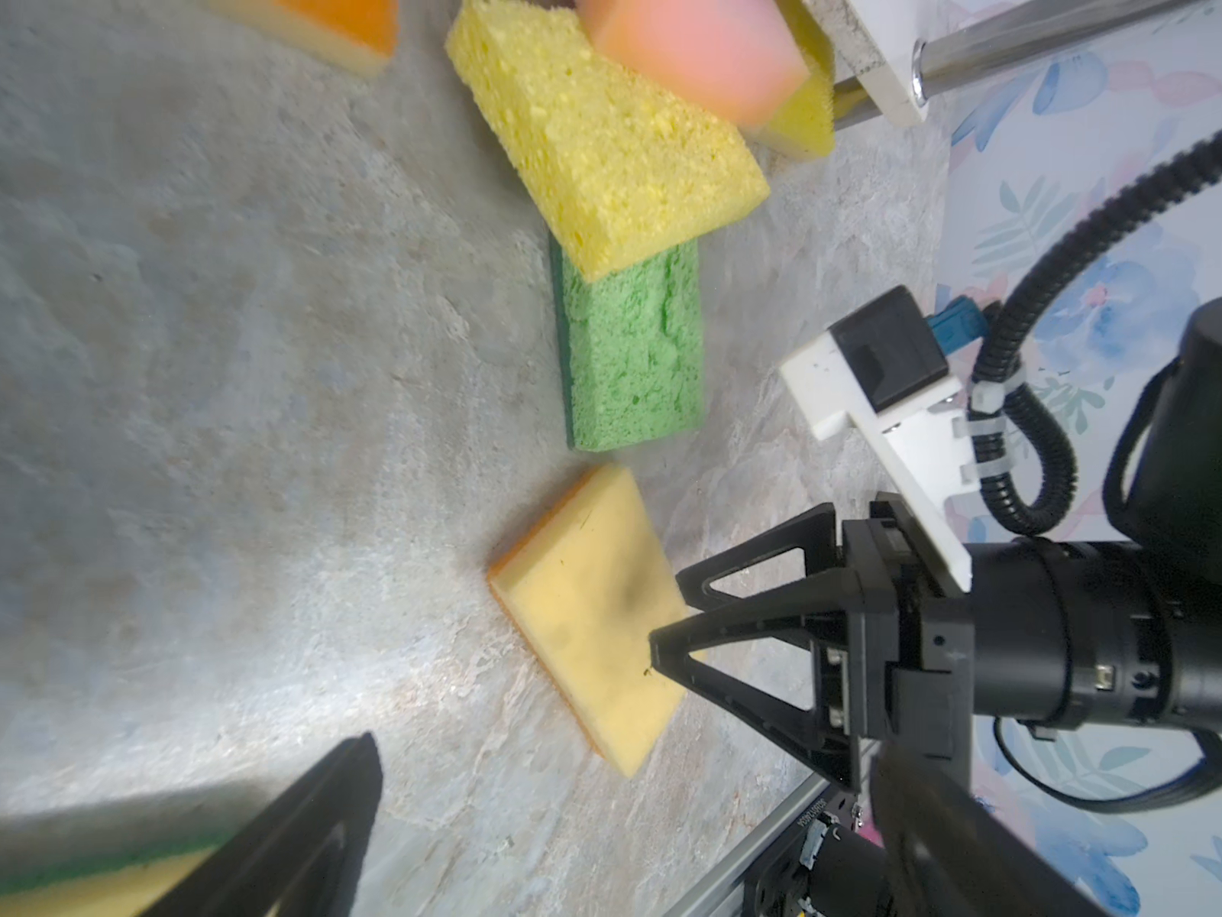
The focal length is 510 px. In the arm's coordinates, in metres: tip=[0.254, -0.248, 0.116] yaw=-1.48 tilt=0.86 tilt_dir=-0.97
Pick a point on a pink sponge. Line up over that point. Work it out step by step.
Pink sponge: pixel (719, 49)
Going straight down, the gripper lands at: (385, 619)
Offset right in the image ≈ 0.104 m
Offset up in the image ≈ 0.187 m
Image right, in the arm's axes = (cos(yaw), sin(yaw)) = (cos(-1.48), sin(-1.48)) = (0.091, -0.996)
Image up, in the arm's axes = (-sin(yaw), cos(yaw)) = (0.996, 0.091)
Move = offset right × image right + offset up × image up = 0.104 × (0.091, -0.996) + 0.187 × (0.996, 0.091) = (0.196, -0.087) m
Goal = tip + move = (0.254, -0.248) + (0.196, -0.087) = (0.450, -0.335) m
Distance to move = √(0.196² + (-0.087)²) = 0.214 m
Lined up already (within 0.02 m)? 0.214 ≥ 0.02, so no
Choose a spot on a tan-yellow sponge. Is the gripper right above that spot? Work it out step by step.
Tan-yellow sponge: pixel (637, 170)
Going straight down, the gripper lands at: (385, 619)
Offset right in the image ≈ 0.065 m
Offset up in the image ≈ 0.137 m
Image right, in the arm's axes = (cos(yaw), sin(yaw)) = (cos(-1.48), sin(-1.48)) = (0.091, -0.996)
Image up, in the arm's axes = (-sin(yaw), cos(yaw)) = (0.996, 0.091)
Move = offset right × image right + offset up × image up = 0.065 × (0.091, -0.996) + 0.137 × (0.996, 0.091) = (0.142, -0.052) m
Goal = tip + move = (0.254, -0.248) + (0.142, -0.052) = (0.396, -0.300) m
Distance to move = √(0.142² + (-0.052)²) = 0.151 m
Lined up (within 0.02 m)? 0.151 ≥ 0.02, so no
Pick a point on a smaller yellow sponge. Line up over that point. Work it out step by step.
Smaller yellow sponge: pixel (800, 128)
Going straight down, the gripper lands at: (385, 619)
Offset right in the image ≈ 0.228 m
Offset up in the image ≈ 0.217 m
Image right, in the arm's axes = (cos(yaw), sin(yaw)) = (cos(-1.48), sin(-1.48)) = (0.091, -0.996)
Image up, in the arm's axes = (-sin(yaw), cos(yaw)) = (0.996, 0.091)
Move = offset right × image right + offset up × image up = 0.228 × (0.091, -0.996) + 0.217 × (0.996, 0.091) = (0.237, -0.207) m
Goal = tip + move = (0.254, -0.248) + (0.237, -0.207) = (0.491, -0.455) m
Distance to move = √(0.237² + (-0.207)²) = 0.315 m
Lined up already (within 0.02 m)? 0.315 ≥ 0.02, so no
